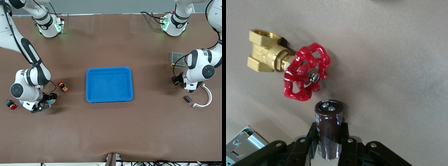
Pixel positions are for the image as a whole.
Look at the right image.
Teleop here, how wide is the electrolytic capacitor located at (329, 126) so I can set the jaws? Tell me briefly. -> 2.4 centimeters wide.
Could you estimate how far the red handwheel located at (306, 76) is from the camera? Tell me briefly. -> Maybe 9.8 centimeters.
